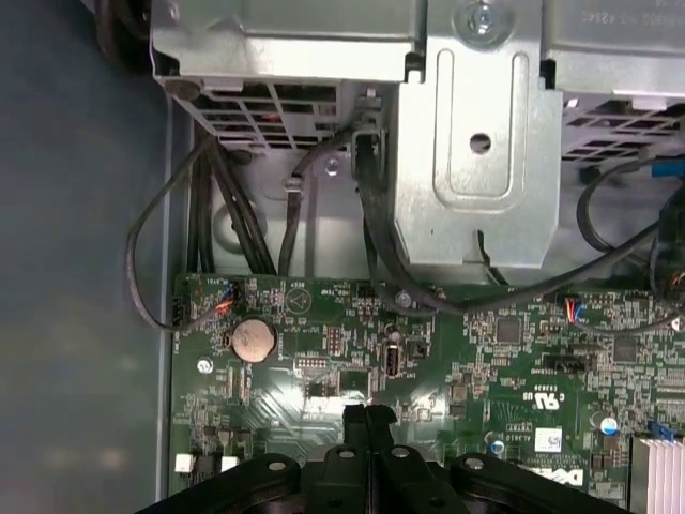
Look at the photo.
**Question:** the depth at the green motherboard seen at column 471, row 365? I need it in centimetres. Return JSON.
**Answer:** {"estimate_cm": 20.6}

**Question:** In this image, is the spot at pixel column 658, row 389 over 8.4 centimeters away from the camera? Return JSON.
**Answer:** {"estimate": true}

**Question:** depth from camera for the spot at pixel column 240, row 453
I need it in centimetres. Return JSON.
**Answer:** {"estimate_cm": 20.5}

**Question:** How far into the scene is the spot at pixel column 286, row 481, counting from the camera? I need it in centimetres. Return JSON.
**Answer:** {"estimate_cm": 10.0}

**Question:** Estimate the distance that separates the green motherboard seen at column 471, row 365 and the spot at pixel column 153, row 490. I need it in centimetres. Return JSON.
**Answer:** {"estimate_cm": 16.1}

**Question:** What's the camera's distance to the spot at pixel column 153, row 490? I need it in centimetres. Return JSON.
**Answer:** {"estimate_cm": 19.6}

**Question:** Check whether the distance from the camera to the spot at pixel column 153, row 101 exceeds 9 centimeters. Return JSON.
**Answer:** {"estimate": true}

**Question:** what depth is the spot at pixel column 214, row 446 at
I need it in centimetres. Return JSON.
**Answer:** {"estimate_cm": 20.5}

